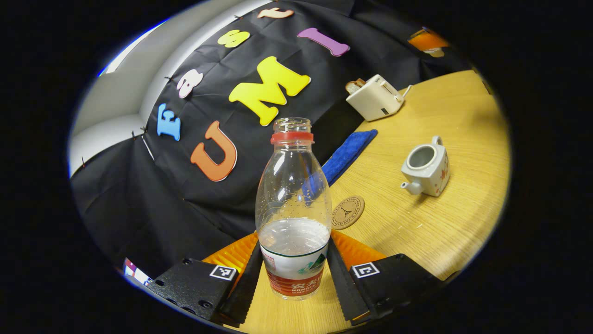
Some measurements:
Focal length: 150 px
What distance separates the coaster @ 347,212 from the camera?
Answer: Around 29.1 cm
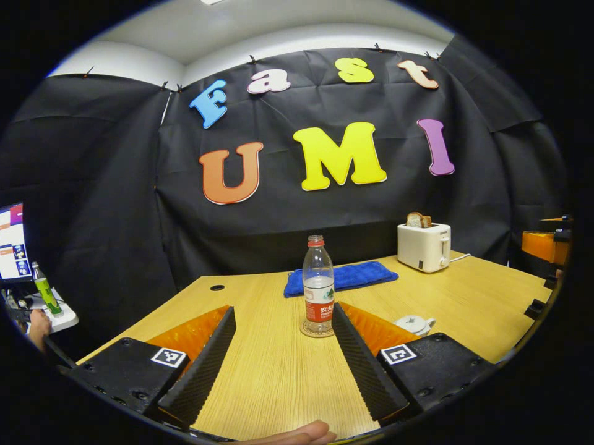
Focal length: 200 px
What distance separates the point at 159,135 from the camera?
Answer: Around 74.1 cm
